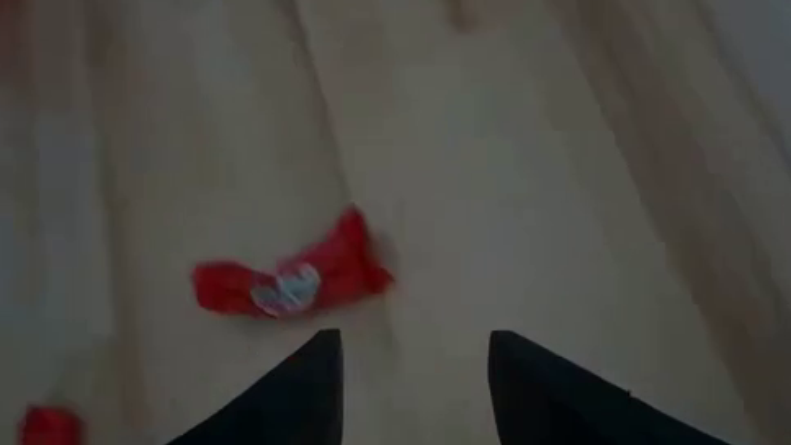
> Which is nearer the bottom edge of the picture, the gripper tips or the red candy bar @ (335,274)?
the gripper tips
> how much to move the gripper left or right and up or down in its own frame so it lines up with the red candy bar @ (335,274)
left: 3 cm, then down: 3 cm
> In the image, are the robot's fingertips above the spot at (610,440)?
yep
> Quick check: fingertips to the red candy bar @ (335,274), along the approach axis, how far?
~11 cm
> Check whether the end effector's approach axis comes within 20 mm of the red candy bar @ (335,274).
nope
